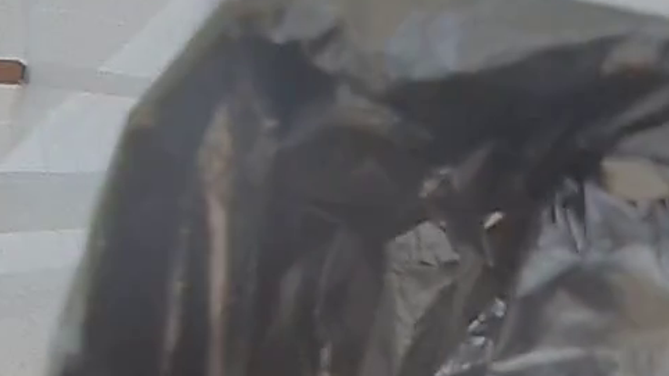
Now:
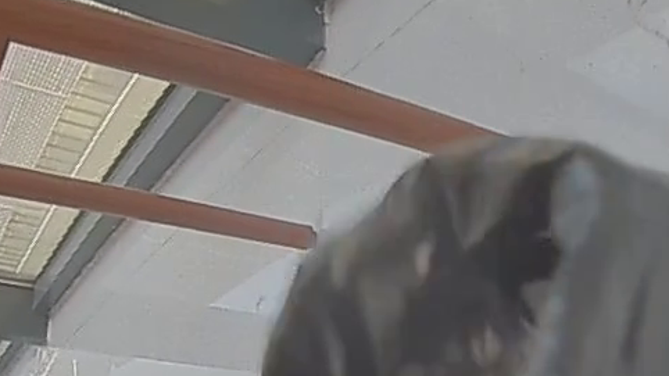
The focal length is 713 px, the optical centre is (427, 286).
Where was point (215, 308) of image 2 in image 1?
out of view
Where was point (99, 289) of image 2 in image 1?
out of view
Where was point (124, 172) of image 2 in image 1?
out of view
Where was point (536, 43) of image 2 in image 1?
out of view
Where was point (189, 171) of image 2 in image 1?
out of view
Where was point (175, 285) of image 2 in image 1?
out of view
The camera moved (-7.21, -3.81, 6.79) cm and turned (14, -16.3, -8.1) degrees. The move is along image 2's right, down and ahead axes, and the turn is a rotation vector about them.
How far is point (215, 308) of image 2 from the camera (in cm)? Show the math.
In image 1: out of view, so can't triangulate
Estimated depth ≈ 93.2 cm
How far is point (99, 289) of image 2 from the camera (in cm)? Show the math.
In image 1: out of view, so can't triangulate
Estimated depth ≈ 142.8 cm
